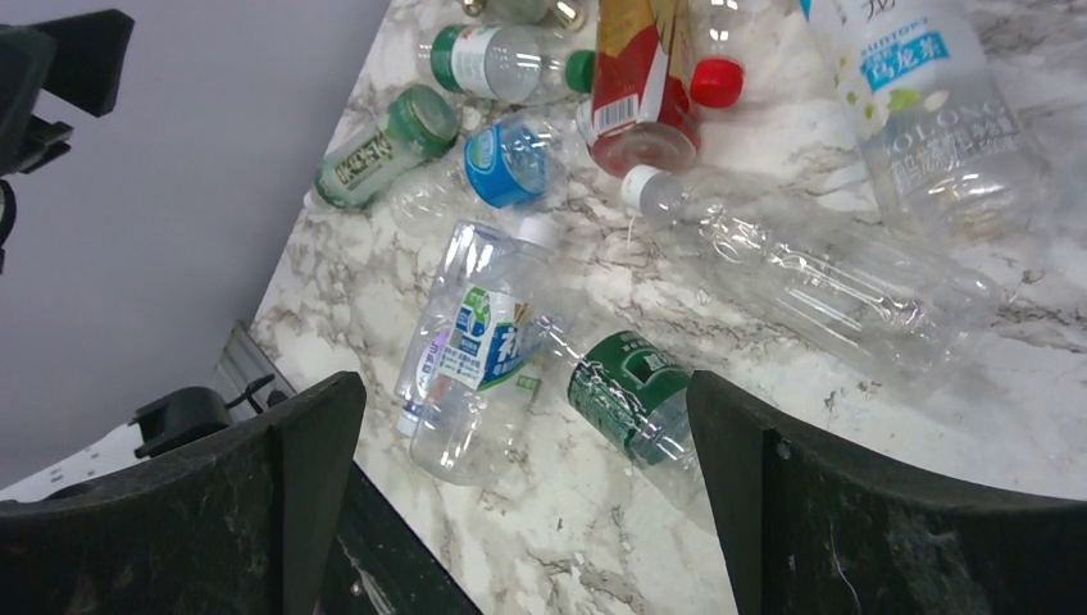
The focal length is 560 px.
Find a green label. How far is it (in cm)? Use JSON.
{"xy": [628, 377], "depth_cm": 31.0}
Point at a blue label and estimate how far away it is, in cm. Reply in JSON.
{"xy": [489, 172], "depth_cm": 44.2}
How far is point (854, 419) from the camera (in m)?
0.29
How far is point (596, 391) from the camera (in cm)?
31.7
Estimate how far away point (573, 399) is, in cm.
33.3
